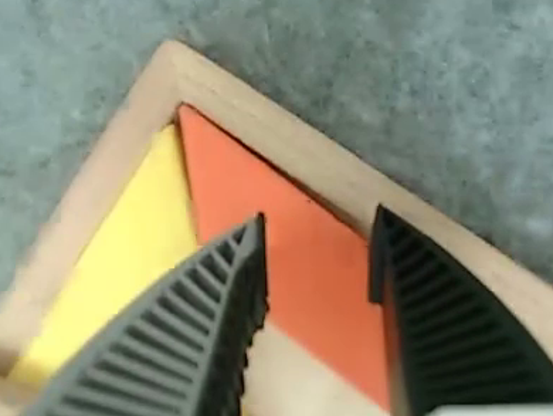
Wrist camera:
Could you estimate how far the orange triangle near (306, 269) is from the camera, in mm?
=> 125 mm.
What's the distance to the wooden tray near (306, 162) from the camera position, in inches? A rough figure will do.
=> 5 in.
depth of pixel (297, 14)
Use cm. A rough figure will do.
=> 12 cm.
